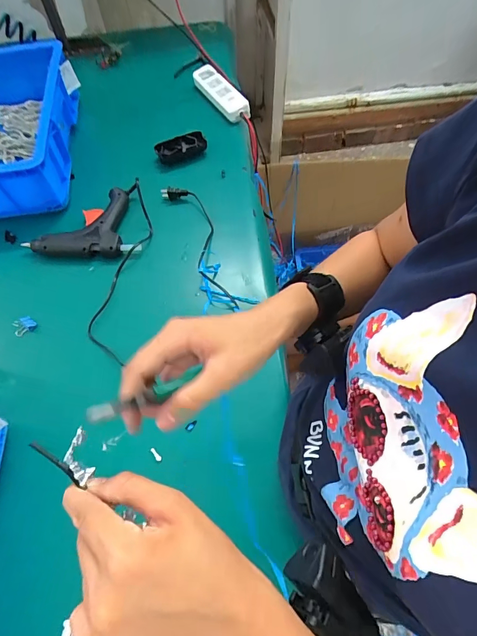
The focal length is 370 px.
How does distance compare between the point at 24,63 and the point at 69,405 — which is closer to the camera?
the point at 69,405

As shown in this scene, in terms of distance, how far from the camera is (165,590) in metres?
0.174

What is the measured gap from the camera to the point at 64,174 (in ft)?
2.305

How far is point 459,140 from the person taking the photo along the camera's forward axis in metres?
0.268

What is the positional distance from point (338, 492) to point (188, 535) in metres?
0.144

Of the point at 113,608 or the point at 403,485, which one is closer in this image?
the point at 113,608

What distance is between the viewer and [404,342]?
225 mm

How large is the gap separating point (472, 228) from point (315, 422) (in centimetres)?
21.1

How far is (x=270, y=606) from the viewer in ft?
0.648

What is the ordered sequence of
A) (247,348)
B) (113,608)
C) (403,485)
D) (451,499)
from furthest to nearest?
(247,348) → (403,485) → (451,499) → (113,608)

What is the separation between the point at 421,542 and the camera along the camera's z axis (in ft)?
0.620

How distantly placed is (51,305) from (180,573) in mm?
547

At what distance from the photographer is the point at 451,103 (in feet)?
4.358

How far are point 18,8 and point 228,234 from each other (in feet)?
2.579

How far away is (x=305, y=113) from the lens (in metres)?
1.138

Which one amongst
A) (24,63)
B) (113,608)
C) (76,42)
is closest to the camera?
(113,608)

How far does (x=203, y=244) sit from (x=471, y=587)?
574 millimetres

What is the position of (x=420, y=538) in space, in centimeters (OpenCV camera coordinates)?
(9.4, 11.3, 19.0)

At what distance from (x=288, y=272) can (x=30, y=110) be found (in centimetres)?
73.8

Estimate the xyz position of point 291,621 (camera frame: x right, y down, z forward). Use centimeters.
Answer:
(2.8, 16.4, 20.0)

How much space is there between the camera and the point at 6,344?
1.961 feet

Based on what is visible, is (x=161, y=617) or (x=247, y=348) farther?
(x=247, y=348)

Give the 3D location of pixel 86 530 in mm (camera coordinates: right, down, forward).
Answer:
(-77, 109, 189)
